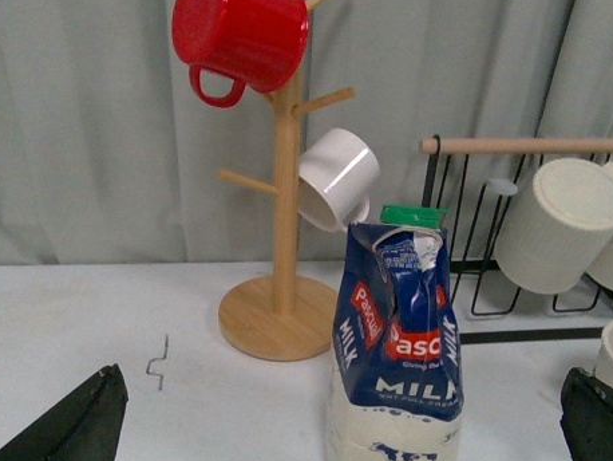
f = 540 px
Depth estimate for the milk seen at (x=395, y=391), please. 270 mm
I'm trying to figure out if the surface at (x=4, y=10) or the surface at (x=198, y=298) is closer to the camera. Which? the surface at (x=4, y=10)
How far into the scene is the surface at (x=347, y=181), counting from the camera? 465 mm
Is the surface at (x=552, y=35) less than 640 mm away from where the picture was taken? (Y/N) Y
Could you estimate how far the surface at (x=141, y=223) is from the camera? 561 mm
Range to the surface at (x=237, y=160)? 522 mm
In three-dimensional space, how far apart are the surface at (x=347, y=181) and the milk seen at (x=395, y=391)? 231 mm
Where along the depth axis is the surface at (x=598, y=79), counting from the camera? 517 mm
